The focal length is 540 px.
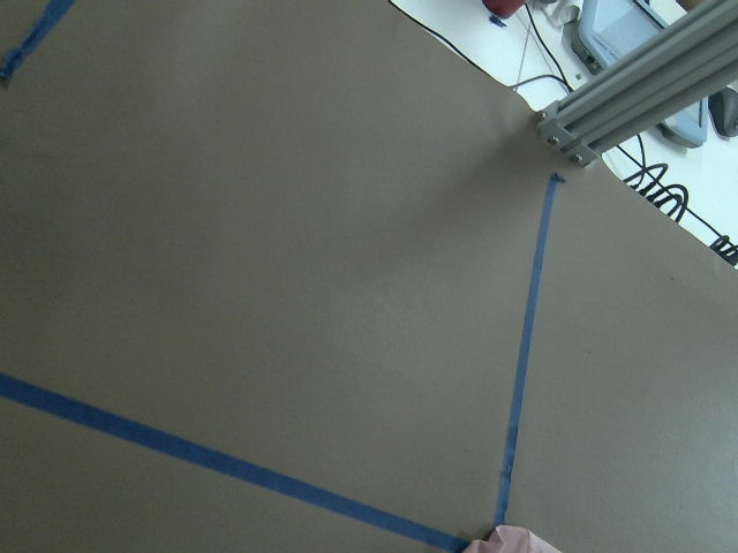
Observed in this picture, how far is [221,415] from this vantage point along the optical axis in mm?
302

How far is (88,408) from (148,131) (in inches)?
6.54

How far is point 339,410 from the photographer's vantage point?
0.34 m

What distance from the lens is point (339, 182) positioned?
1.280 feet

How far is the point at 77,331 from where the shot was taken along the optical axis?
27.9 cm

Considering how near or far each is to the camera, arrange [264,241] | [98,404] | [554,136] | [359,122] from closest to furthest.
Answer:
[98,404] < [264,241] < [359,122] < [554,136]

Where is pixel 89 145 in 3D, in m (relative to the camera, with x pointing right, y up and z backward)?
(-0.161, 0.077, -0.308)

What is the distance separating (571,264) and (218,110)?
333 mm

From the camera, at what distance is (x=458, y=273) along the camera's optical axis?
422 millimetres

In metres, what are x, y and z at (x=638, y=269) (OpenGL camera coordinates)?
(0.274, 0.011, -0.547)

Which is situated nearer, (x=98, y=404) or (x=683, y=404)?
(x=98, y=404)

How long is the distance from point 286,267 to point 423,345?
0.11m

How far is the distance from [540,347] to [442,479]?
146 millimetres

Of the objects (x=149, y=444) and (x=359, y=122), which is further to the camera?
(x=359, y=122)

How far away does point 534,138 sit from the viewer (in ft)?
1.70

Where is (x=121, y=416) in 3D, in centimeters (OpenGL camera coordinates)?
(-12.8, -7.1, -27.7)

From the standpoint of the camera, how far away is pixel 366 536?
1.062 feet

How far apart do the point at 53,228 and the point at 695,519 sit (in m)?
0.56

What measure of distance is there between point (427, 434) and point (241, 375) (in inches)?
5.31

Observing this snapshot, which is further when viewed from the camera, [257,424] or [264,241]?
[264,241]

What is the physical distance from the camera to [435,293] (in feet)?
1.33

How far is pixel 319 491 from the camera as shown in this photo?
1.041 feet

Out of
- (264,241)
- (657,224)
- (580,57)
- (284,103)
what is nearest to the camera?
(264,241)
